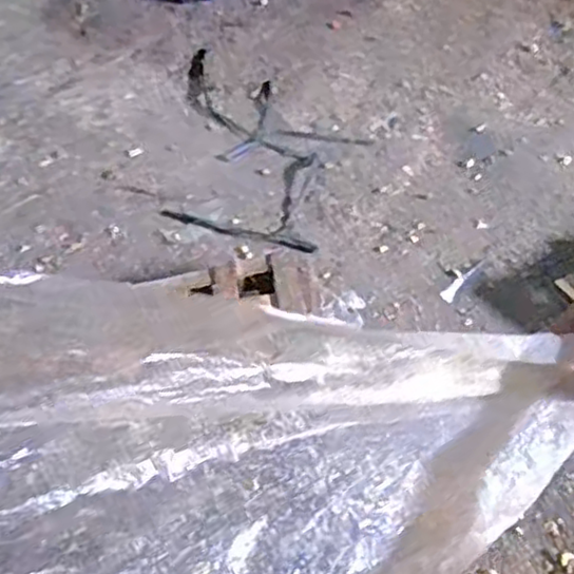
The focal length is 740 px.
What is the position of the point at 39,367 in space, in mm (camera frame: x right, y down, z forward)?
(-88, 30, 286)

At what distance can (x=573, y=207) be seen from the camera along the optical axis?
35.59 inches

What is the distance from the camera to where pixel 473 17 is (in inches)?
50.20

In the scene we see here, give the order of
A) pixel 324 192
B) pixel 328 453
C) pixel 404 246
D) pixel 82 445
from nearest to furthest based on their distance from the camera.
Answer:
pixel 82 445, pixel 328 453, pixel 404 246, pixel 324 192

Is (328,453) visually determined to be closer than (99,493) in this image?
No

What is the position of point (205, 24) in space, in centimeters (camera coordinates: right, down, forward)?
(-13.6, -46.6, 138.4)

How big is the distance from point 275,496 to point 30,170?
849 mm

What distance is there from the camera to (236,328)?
322 mm

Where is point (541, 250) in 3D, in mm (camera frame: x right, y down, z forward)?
(312, -45, 866)

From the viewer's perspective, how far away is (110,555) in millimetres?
313

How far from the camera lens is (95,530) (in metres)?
0.305

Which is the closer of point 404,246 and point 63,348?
point 63,348

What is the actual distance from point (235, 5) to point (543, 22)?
564 millimetres

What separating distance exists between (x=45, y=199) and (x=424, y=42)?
65.8 centimetres

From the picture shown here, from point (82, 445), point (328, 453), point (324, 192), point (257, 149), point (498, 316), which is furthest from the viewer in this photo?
point (257, 149)

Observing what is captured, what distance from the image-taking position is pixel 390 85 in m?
1.178

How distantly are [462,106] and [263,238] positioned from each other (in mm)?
402

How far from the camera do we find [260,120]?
3.829 ft

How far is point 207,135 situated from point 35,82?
1.062ft

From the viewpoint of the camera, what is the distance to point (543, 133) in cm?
102.3

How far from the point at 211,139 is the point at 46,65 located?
363 millimetres

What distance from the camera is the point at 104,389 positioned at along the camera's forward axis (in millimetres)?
302

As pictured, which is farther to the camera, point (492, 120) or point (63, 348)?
point (492, 120)
